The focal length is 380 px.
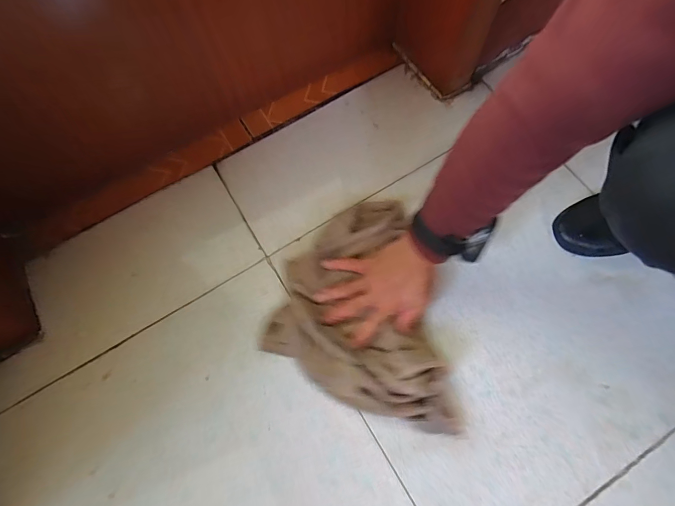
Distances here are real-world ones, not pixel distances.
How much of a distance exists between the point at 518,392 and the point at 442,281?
0.586ft

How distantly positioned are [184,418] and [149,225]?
12.13 inches

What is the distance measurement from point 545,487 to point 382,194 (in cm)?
45.6

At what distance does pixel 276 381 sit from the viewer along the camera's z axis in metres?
0.528

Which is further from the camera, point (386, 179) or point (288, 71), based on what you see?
point (288, 71)

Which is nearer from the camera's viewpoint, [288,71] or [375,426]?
[375,426]

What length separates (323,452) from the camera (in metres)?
0.498

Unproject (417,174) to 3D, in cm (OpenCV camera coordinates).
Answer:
(13.3, -13.0, 62.4)

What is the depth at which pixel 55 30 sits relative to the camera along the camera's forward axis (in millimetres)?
444

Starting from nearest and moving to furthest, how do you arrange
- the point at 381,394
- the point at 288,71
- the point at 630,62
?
the point at 630,62
the point at 381,394
the point at 288,71

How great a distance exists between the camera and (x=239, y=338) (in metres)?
0.550

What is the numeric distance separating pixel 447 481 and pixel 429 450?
0.136 ft

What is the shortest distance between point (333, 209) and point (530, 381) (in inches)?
15.05

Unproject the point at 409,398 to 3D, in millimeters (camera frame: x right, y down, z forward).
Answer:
(94, 191, 493)

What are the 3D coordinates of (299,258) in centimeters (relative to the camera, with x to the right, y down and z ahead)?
(-5.6, 0.8, 55.7)

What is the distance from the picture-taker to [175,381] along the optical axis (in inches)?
20.99

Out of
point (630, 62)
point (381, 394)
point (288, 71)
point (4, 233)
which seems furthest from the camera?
point (288, 71)

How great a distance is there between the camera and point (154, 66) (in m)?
0.587

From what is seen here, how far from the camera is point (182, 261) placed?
1.961 feet

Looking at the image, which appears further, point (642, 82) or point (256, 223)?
point (256, 223)

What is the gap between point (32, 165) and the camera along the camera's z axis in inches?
21.60

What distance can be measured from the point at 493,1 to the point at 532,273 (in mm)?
399

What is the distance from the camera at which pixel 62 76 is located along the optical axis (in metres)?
0.491
